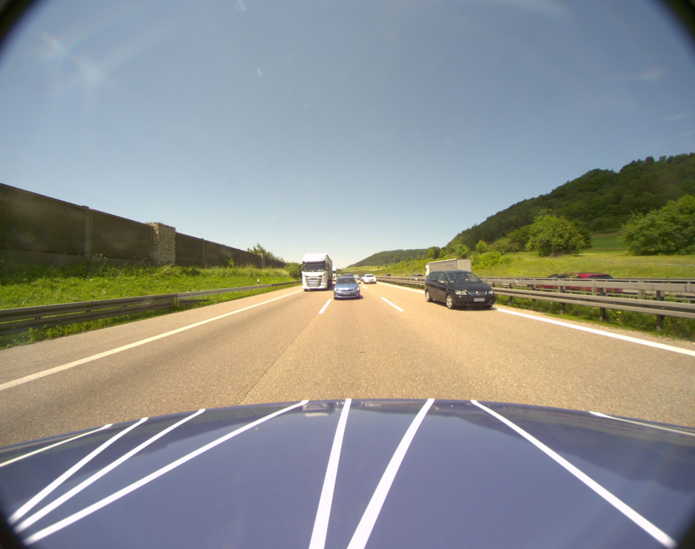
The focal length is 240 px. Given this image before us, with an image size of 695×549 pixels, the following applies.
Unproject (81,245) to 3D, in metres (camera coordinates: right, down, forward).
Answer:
(-14.97, -1.77, 13.64)

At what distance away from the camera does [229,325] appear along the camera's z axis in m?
8.77

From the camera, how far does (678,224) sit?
41863 mm

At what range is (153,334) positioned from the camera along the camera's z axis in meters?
7.64

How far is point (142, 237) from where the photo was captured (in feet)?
59.1

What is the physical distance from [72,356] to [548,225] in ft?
270

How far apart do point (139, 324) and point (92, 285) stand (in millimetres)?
5762

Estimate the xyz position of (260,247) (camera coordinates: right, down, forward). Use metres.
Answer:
(-19.71, -6.69, 54.49)

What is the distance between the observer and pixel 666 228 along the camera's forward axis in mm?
42526

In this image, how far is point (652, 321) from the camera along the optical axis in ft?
20.7

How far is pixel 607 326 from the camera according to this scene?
22.4 feet

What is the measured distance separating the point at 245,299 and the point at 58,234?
10006mm

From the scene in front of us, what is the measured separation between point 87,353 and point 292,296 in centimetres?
1420

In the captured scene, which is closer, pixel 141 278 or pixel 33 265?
pixel 33 265

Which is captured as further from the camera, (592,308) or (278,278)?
(278,278)

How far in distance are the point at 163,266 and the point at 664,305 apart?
26.3m

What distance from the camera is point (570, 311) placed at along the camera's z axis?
8196 mm

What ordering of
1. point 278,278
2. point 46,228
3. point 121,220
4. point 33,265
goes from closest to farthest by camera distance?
point 33,265
point 46,228
point 121,220
point 278,278

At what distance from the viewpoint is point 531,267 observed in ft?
139

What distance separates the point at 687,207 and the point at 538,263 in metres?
27.2

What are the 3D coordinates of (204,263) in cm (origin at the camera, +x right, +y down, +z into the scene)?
(-1530, -141, 2583)

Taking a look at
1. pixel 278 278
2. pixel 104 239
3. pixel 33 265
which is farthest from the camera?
pixel 278 278

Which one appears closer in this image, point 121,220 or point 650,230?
point 121,220
